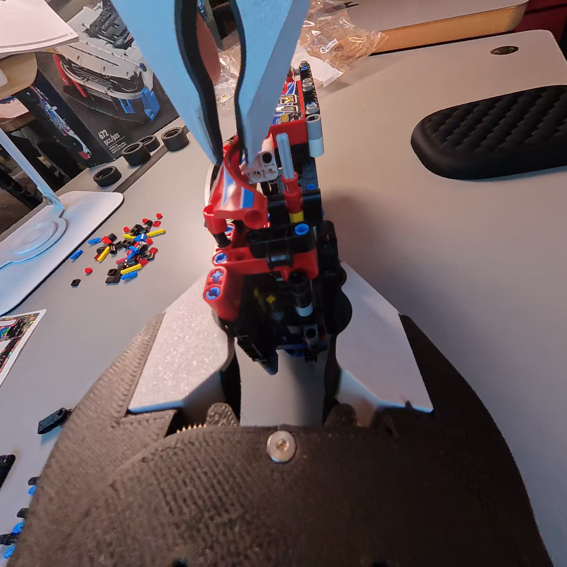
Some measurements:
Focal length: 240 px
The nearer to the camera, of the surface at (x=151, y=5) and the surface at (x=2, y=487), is the surface at (x=151, y=5).
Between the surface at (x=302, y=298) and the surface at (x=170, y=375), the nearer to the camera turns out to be the surface at (x=170, y=375).
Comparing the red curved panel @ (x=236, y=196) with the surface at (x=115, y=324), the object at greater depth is the surface at (x=115, y=324).
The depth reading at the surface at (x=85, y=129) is 42.4 cm.
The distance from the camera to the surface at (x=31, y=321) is 25.5 cm.
